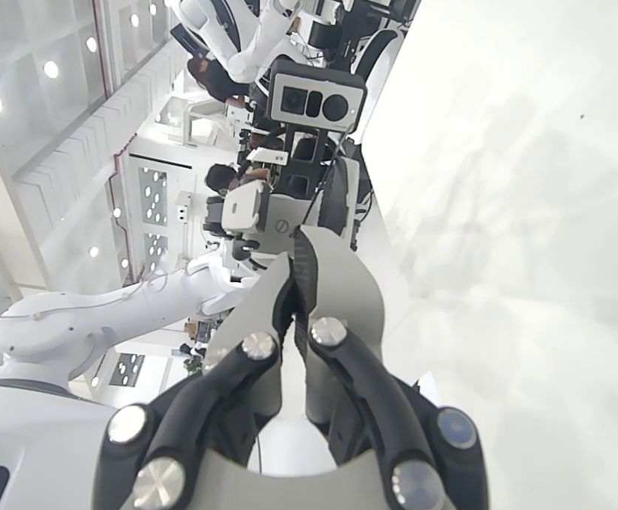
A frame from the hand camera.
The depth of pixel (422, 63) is 390 mm.
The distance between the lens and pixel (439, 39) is 360 mm.
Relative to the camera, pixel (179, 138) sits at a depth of 5852 mm.
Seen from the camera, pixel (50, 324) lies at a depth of 475 mm.
